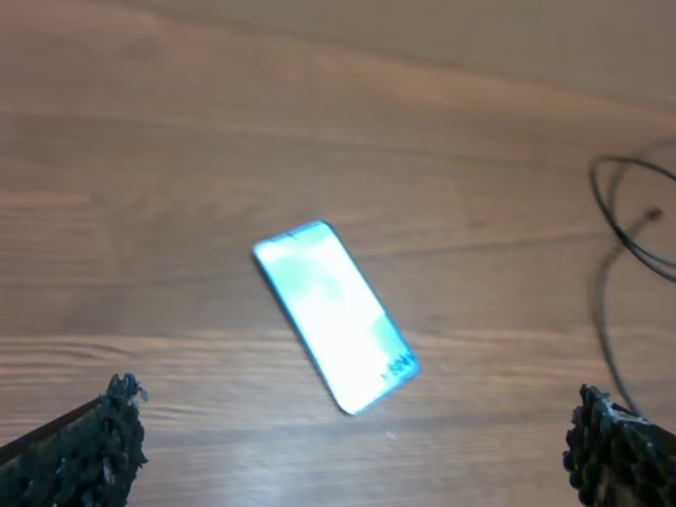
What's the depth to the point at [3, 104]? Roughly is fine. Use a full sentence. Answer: Measured from the camera, the point at [3, 104] is 41 cm away.
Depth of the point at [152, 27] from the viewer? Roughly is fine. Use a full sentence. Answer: Relative to the camera, the point at [152, 27] sits at a depth of 50 cm.
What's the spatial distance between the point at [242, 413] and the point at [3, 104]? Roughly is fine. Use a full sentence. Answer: Taking depth into account, the point at [242, 413] and the point at [3, 104] are 34 cm apart.
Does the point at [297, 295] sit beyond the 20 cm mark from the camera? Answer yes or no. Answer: Yes.
